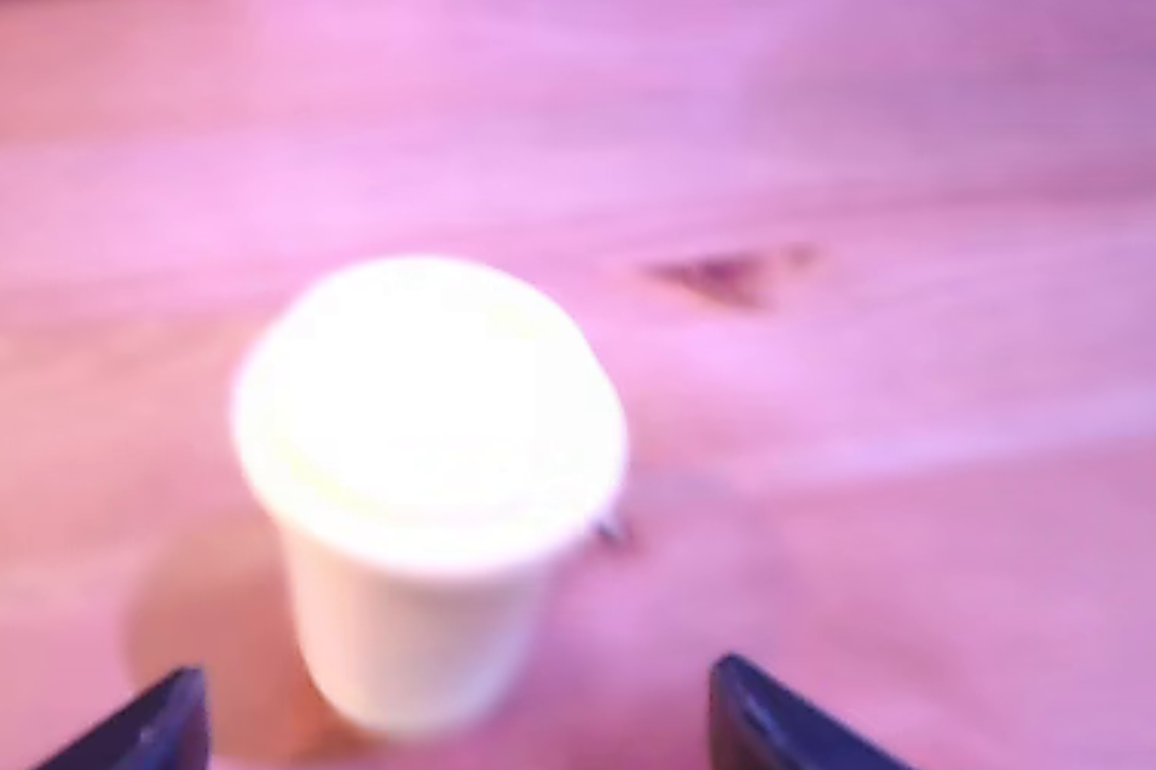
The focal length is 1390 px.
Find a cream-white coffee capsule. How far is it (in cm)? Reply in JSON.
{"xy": [426, 465], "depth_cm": 12.7}
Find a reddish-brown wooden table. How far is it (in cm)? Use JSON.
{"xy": [998, 267], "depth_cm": 22.1}
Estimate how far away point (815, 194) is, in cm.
23.4
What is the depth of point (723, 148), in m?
0.243
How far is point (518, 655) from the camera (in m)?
0.156
